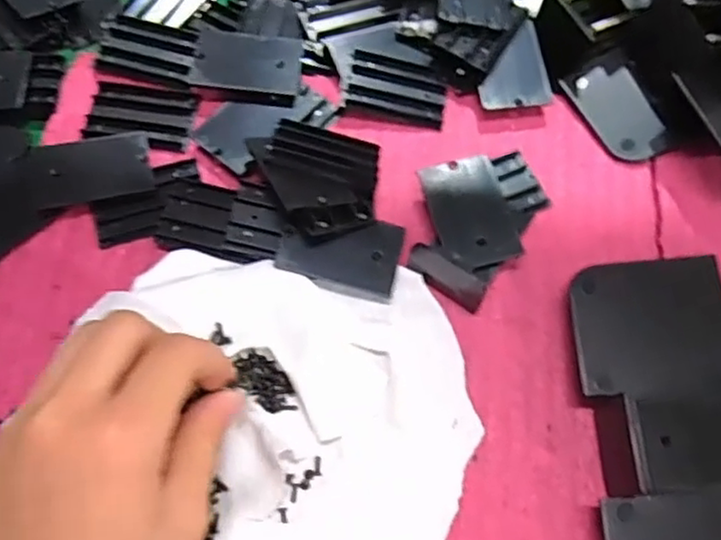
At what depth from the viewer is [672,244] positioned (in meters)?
0.332

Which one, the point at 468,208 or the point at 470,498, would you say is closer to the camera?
the point at 470,498

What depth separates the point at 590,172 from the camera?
0.347m

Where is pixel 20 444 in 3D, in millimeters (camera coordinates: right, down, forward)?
(-108, 56, 217)

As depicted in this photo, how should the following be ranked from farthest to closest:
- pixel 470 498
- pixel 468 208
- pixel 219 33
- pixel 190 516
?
1. pixel 219 33
2. pixel 468 208
3. pixel 470 498
4. pixel 190 516

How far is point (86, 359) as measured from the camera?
0.783ft

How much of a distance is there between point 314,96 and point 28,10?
157 mm

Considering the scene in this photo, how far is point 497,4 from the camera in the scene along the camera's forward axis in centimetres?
35.4

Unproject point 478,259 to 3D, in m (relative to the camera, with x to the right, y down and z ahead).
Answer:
(0.054, -0.005, 0.309)

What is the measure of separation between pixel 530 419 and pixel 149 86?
253mm

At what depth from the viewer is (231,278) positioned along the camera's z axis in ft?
1.016

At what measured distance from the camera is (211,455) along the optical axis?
26.1 cm

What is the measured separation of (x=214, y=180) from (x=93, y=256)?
6.8 centimetres

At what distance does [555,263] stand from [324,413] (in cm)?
13.4

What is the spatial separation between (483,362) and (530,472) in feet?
0.167

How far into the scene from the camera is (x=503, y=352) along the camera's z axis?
313 mm

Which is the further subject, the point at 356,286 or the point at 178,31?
the point at 178,31

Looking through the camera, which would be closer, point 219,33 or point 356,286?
point 356,286

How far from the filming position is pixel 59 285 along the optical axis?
32.2cm

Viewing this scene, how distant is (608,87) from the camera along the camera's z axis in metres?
0.356

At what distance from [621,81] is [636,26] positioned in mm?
29

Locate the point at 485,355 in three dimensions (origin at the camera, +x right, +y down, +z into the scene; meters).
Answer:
(0.057, 0.039, 0.311)

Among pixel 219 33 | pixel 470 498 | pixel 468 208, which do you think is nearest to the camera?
pixel 470 498
